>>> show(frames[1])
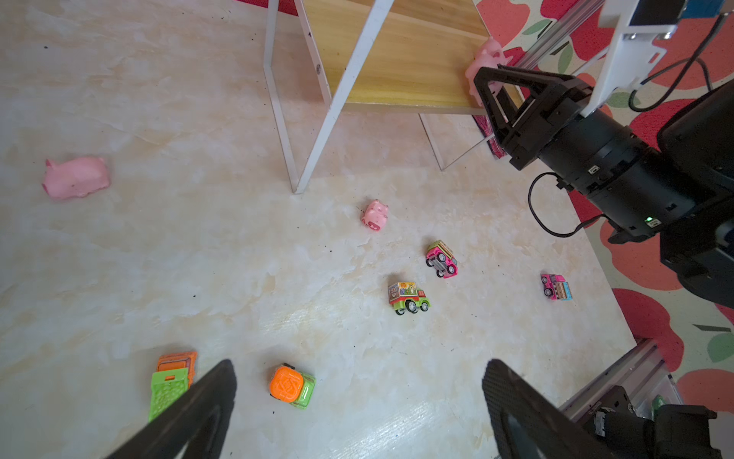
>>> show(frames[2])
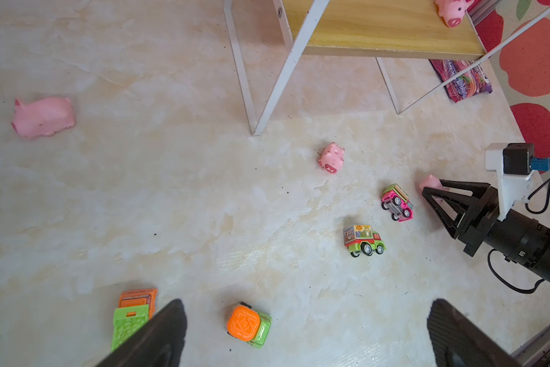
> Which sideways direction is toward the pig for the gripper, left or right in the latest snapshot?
right
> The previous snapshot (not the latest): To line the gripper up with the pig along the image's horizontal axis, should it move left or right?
left
